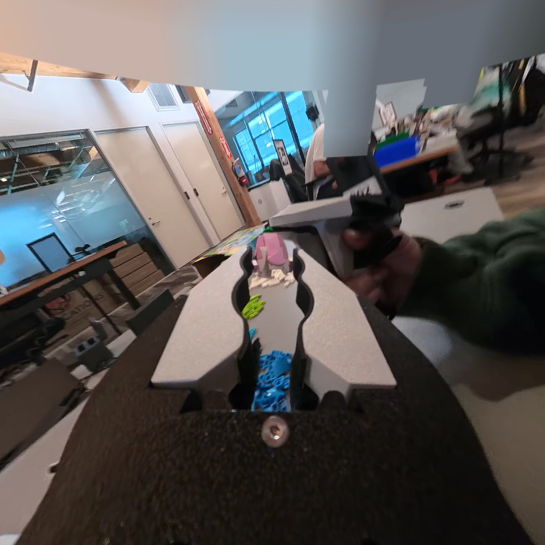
Prompt: Estimate depth: the grey table seen at (274, 312). Use a full sentence.
Response: The grey table seen at (274, 312) sits 40.2 centimeters from the camera.

Prompt: Tell me if the spot at pixel (109, 460) is farther away than the spot at pixel (12, 218).
Response: no

Prompt: Guess how far the spot at pixel (355, 214) is from the lens. Use a full sentence.
Response: The z-distance from the camera to the spot at pixel (355, 214) is 17.0 centimeters.

Prompt: I need to know: is the spot at pixel (291, 305) nearer the camera than the spot at pixel (308, 309) is?
Response: no

Prompt: How far back from the lens is the spot at pixel (51, 261)? Use a full sentence.
Response: The z-distance from the camera to the spot at pixel (51, 261) is 196.1 centimeters.

Prompt: Distance of the grey table seen at (274, 312) relative to the spot at pixel (355, 214)? Use a full sentence.
Response: Taking depth into account, the spot at pixel (355, 214) and the grey table seen at (274, 312) are 26.5 centimeters apart.

Prompt: depth of the spot at pixel (266, 230)
Use a full sentence.
Response: The distance between the lens and the spot at pixel (266, 230) is 15.0 centimeters.

